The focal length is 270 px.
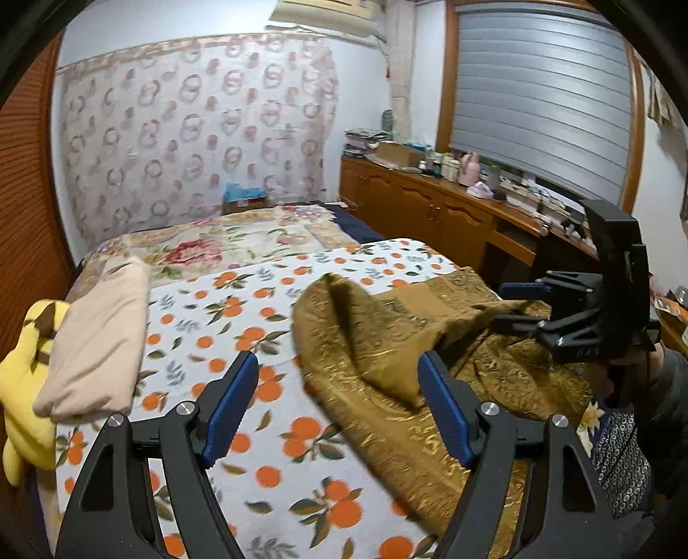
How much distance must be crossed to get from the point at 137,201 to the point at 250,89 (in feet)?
3.94

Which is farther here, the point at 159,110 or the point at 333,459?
the point at 159,110

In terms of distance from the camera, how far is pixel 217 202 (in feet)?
6.21

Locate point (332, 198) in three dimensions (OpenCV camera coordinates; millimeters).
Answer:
(-47, -879, 2432)

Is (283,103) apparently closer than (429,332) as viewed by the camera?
No

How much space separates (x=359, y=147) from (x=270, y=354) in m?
2.23

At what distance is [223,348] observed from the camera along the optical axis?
0.28m

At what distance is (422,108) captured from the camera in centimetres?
179.1

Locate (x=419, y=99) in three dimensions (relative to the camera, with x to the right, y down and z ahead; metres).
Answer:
(0.696, -1.638, 1.765)

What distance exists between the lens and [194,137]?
151.8 cm

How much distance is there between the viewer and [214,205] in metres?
1.89

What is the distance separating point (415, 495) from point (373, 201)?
2121 mm

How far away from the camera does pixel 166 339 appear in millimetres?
280

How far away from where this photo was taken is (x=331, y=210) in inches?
62.58

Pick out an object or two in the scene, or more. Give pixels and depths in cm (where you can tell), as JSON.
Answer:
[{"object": "yellow soft toy", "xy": [22, 379]}, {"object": "wooden cabinet", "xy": [430, 211], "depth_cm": 159.4}, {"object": "gold-brown patterned cloth", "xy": [387, 344], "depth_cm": 29.0}, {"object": "orange-print bedspread", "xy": [207, 327], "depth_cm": 30.7}, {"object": "folded beige garment", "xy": [99, 336]}, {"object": "floral quilt", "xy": [207, 245], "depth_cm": 107.2}]

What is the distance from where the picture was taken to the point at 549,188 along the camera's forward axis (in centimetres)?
121.6

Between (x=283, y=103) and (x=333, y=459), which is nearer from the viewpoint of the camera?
(x=333, y=459)

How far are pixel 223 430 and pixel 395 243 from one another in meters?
0.53
